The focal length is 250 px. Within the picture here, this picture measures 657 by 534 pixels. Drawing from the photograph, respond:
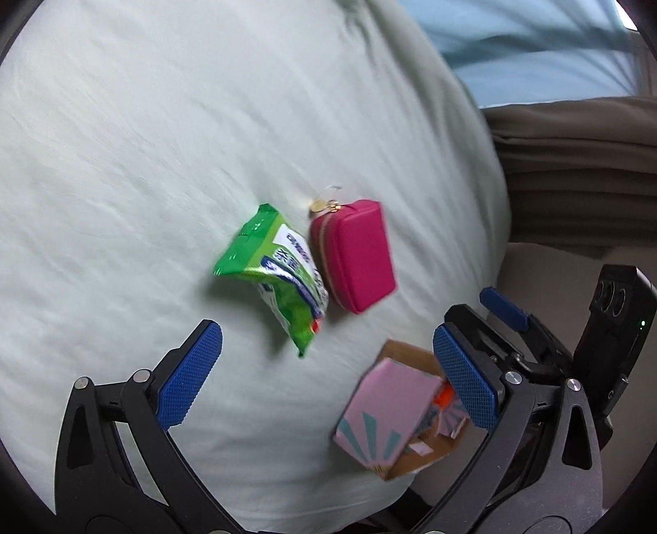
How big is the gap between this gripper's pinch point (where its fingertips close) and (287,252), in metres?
0.055

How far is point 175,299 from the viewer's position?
6.10 inches

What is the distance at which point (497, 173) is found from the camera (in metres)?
0.438

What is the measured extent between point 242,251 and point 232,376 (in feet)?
0.367

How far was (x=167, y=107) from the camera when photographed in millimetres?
132

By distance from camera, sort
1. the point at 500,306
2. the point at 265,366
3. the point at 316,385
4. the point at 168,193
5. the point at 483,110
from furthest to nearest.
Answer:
the point at 483,110 > the point at 316,385 > the point at 265,366 > the point at 500,306 > the point at 168,193

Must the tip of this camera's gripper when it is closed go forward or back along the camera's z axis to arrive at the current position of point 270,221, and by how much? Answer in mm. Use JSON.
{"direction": "forward", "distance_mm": 40}

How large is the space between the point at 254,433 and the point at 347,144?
304 mm

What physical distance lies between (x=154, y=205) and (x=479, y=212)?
0.538 meters

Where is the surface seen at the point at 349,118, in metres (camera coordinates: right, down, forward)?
(0.024, -0.145, 0.235)

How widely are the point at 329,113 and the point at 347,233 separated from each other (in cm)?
12.4

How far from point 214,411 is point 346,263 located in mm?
175

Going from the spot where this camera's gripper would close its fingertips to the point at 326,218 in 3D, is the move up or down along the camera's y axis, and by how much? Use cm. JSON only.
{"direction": "up", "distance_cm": 6.6}

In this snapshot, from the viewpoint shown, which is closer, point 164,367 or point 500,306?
point 164,367

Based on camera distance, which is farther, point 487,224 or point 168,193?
point 487,224

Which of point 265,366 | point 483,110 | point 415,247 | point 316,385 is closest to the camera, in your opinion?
point 265,366

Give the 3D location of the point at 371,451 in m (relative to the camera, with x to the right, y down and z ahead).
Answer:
(0.050, 0.214, 0.215)

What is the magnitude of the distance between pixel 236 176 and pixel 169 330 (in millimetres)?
125

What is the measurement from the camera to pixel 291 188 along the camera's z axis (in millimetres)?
205

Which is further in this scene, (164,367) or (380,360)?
(380,360)

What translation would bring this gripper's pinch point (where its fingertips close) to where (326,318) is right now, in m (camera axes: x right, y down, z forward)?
(0.000, 0.024, 0.109)

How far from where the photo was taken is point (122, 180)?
0.122 m

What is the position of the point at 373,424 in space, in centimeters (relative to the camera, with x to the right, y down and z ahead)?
(5.2, 18.7, 23.3)

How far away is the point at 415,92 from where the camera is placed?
292 mm

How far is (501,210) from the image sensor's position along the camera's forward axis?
493 millimetres

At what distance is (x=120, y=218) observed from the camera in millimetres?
125

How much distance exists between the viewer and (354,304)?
0.217 meters
